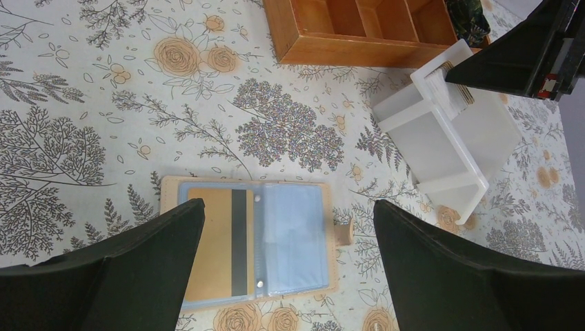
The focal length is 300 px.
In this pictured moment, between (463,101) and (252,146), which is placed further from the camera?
(463,101)

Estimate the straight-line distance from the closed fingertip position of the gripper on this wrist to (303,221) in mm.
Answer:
131

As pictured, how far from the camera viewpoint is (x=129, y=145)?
23.3 cm

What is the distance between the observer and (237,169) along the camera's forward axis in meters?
0.268

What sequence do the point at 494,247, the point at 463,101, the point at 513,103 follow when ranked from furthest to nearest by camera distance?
the point at 513,103
the point at 494,247
the point at 463,101

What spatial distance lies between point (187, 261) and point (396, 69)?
0.375 meters

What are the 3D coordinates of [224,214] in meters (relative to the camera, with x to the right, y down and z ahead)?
(-0.057, 0.038, 0.243)

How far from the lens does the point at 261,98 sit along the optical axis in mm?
296

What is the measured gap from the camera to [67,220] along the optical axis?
20.4 cm

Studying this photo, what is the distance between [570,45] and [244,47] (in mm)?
281

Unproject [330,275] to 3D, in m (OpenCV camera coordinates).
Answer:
(0.034, 0.100, 0.277)

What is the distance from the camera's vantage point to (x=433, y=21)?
0.422 metres

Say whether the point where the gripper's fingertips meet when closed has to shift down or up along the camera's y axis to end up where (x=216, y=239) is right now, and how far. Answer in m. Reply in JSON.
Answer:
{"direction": "down", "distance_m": 0.038}

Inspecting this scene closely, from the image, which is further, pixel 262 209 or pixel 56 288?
pixel 262 209

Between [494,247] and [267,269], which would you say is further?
[494,247]

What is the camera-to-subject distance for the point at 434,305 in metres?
0.087

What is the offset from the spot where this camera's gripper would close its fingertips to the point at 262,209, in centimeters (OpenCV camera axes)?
(-2.5, 1.7, 11.1)

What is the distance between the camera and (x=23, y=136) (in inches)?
8.03

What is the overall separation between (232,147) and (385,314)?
0.230m

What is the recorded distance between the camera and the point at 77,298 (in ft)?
0.204

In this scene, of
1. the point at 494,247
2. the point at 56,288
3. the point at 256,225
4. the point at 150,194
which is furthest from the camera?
the point at 494,247

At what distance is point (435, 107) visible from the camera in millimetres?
292

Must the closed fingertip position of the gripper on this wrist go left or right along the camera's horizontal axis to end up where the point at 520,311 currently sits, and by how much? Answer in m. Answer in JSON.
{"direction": "right", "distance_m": 0.045}

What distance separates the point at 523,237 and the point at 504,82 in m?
0.297

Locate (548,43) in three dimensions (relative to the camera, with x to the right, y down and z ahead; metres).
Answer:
(0.209, -0.103, 0.241)

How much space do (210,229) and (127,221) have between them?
0.199ft

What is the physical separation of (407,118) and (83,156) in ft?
0.992
